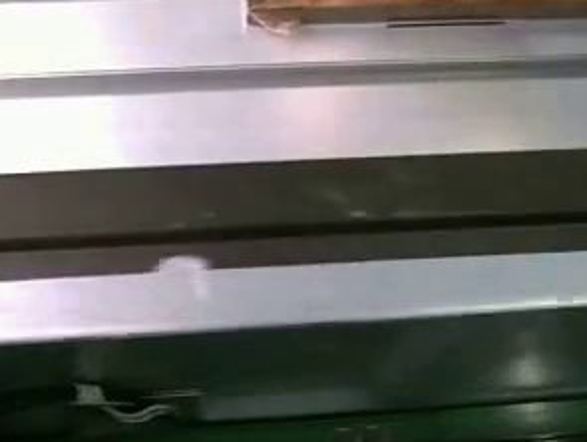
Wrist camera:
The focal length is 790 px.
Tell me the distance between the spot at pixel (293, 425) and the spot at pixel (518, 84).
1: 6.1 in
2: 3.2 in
1
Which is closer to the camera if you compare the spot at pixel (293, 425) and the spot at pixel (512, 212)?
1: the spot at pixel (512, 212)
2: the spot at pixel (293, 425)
1
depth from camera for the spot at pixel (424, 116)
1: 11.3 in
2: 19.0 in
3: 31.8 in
1
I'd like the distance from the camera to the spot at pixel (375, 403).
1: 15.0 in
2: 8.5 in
2
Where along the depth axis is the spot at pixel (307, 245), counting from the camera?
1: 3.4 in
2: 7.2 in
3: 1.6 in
1
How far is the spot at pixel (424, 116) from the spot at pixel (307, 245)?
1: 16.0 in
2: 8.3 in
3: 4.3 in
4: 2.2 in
2
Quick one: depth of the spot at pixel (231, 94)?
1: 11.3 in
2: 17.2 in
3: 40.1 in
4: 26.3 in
1
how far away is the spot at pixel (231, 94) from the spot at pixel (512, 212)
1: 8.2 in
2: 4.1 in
1
